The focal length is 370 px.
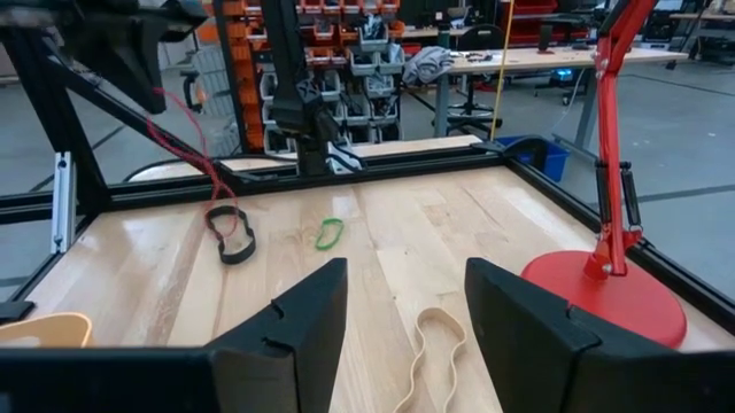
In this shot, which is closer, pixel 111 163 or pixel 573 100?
pixel 111 163

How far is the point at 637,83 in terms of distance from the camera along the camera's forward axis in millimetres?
4906

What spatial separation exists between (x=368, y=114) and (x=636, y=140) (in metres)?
2.419

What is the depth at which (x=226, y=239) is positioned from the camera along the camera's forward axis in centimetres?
51.7

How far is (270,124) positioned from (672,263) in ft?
6.792

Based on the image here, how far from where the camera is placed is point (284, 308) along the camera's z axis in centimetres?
7.2

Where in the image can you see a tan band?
(436, 343)

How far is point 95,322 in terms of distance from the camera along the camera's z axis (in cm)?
38.7

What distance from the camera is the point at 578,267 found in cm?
39.6

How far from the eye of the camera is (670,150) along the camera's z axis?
112.76 inches

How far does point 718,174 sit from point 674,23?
5087 millimetres

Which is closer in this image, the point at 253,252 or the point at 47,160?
the point at 253,252

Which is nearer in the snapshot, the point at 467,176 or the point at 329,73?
the point at 467,176

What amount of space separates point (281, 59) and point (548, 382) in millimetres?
558

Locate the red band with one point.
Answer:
[188,131]

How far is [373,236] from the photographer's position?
1.679 feet

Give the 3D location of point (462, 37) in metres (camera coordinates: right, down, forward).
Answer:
(0.718, -1.328, 2.860)

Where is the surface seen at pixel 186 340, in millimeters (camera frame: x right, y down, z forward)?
(-180, 130, 364)

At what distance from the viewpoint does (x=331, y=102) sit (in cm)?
218.5
